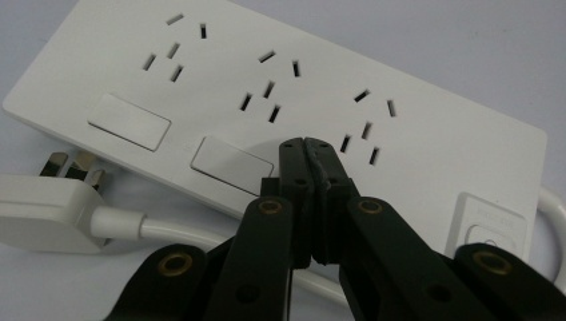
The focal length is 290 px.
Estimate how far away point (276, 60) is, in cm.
12.4
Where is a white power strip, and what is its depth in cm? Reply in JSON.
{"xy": [280, 87], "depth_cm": 12.1}
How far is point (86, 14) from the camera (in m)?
0.123
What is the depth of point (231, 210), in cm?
10.7
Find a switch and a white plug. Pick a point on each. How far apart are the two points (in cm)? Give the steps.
Switch: pixel (230, 163), depth: about 11.1 cm
White plug: pixel (47, 206), depth: about 9.2 cm
Gap across the image: about 5.7 cm
Depth gap = 11.1 - 9.2 = 1.9 cm
Total distance = sqrt(gap across the image^2 + depth gap^2) = sqrt(5.7^2 + 1.9^2) = 6.0 cm
